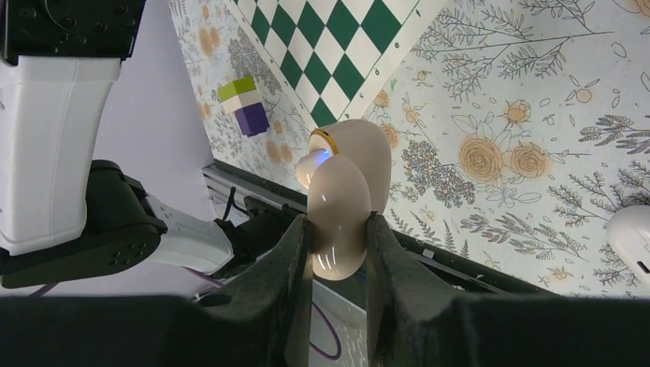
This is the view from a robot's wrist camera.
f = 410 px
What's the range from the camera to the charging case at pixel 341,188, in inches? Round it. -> Close to 5 inches.
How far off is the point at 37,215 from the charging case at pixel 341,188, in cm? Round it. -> My estimate is 27 centimetres.
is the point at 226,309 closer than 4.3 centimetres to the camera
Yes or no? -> no
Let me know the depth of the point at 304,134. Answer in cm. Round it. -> 53 centimetres from the camera.
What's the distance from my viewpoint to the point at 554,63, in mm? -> Approximately 259 millimetres.
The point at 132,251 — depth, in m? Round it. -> Approximately 0.39 metres.
